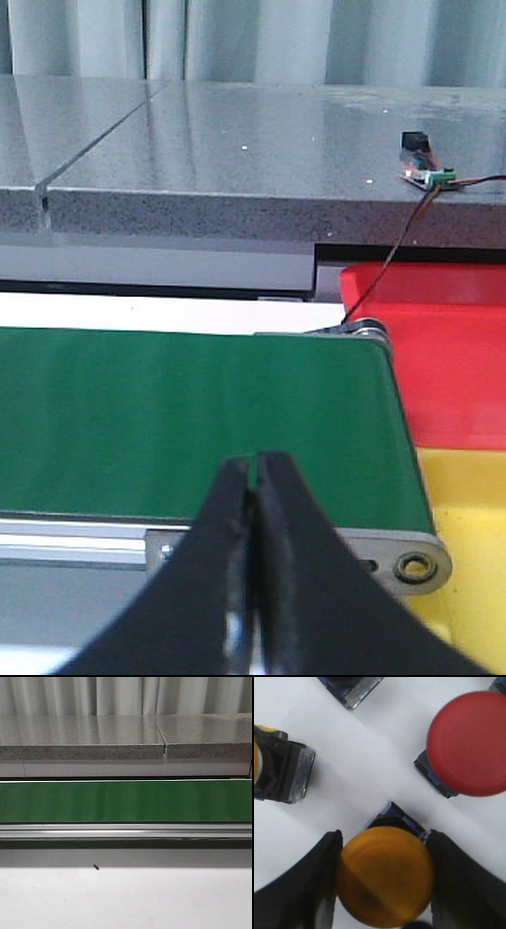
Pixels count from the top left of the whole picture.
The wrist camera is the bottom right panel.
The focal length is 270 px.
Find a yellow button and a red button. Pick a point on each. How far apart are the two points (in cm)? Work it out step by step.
Yellow button: pixel (385, 877), depth ≈ 10.1 cm
Red button: pixel (481, 742), depth ≈ 9.7 cm
Difference in the image plane ≈ 6.0 cm
Depth difference = 10.1 − 9.7 = 0.4 cm
Distance = √(difference in the image plane² + depth difference²) = √(6.0² + 0.4²) = 6.0 cm
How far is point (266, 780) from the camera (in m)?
0.13
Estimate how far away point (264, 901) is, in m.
0.07
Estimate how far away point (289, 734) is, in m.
0.18
